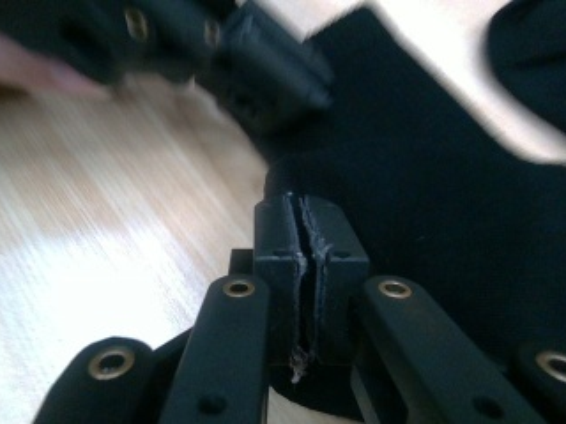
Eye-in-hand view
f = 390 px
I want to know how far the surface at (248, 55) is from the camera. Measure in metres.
Around 0.107 metres.

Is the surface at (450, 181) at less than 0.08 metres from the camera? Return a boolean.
false

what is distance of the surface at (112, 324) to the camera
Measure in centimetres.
Looks like 11.8 centimetres.

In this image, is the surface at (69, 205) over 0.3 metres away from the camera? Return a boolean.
false

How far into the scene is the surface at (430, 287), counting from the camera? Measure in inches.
I'd say 3.9 inches.

